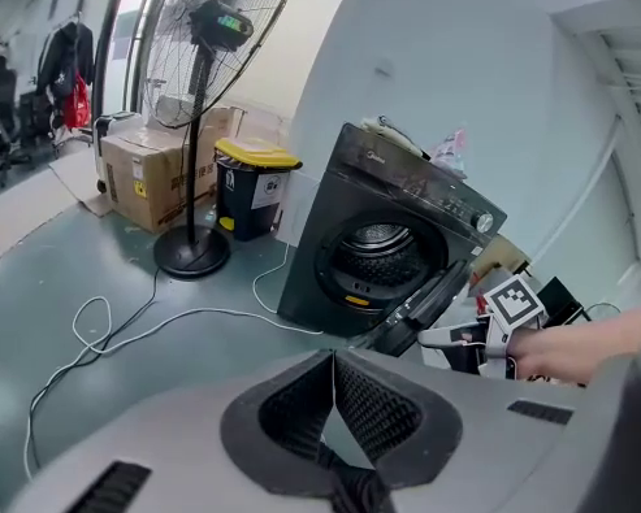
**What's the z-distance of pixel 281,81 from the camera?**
111.4 centimeters.

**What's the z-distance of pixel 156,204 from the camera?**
88.9 centimeters.

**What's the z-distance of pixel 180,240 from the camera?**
97.2 centimeters.

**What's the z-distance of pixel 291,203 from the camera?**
115.7 centimeters.

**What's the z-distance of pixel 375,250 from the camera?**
75.3 centimeters.

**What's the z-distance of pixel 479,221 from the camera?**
48.0 centimeters.

